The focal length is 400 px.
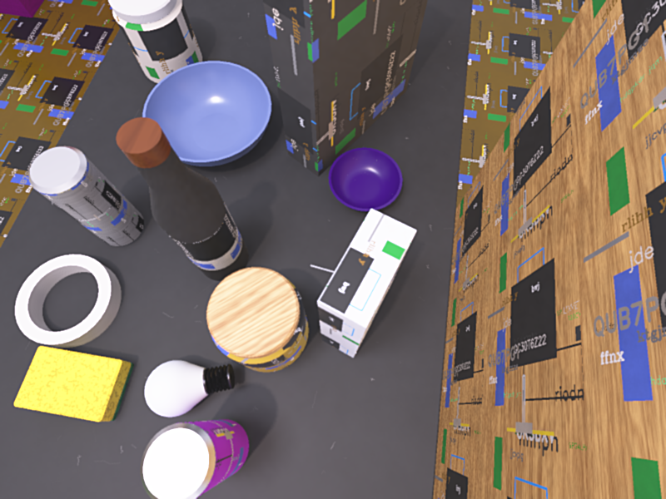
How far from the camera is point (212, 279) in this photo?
0.468 meters

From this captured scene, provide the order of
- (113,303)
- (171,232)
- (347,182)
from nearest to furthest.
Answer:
(171,232)
(113,303)
(347,182)

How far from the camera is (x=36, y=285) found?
1.459ft

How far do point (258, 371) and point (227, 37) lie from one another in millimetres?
509

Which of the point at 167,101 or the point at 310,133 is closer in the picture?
the point at 310,133

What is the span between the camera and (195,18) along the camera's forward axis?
636mm

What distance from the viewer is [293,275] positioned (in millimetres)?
474

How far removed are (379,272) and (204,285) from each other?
0.255 meters

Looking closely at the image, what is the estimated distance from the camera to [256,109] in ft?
1.787

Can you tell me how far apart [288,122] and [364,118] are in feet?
0.360

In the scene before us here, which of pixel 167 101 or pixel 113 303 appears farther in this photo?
pixel 167 101

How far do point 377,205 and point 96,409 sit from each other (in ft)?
1.220

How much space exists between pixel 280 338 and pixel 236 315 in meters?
0.044

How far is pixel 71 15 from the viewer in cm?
177.4

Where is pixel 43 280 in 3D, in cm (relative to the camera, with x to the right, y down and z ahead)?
(-32.8, 3.5, 45.1)

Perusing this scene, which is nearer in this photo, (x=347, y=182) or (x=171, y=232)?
(x=171, y=232)

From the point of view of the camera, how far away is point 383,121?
56.2 centimetres

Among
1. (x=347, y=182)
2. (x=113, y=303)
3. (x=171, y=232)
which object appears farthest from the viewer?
(x=347, y=182)

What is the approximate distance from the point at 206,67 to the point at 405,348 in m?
0.447

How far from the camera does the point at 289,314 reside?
0.349 metres

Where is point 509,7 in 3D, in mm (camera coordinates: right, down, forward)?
(803, -1098, 1809)

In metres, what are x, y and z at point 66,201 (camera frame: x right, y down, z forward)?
(-0.255, -0.046, 0.381)

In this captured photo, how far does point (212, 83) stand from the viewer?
554mm
